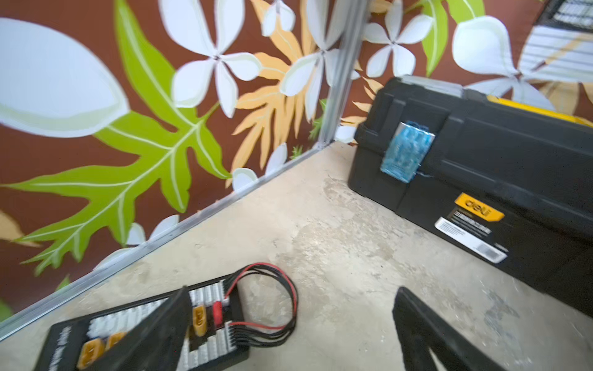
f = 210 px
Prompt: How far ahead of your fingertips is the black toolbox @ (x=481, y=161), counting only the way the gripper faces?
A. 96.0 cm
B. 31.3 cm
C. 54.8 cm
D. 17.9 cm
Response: D

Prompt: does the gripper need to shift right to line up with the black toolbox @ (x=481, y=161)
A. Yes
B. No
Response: A

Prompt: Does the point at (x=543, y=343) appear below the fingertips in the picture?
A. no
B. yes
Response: B

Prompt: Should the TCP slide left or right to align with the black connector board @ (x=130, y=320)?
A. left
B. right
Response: A

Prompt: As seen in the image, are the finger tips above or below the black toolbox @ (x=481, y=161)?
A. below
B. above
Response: A

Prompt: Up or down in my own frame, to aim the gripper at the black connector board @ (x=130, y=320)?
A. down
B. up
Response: A

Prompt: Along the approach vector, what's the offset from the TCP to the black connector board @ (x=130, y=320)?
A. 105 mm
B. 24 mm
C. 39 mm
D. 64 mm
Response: C

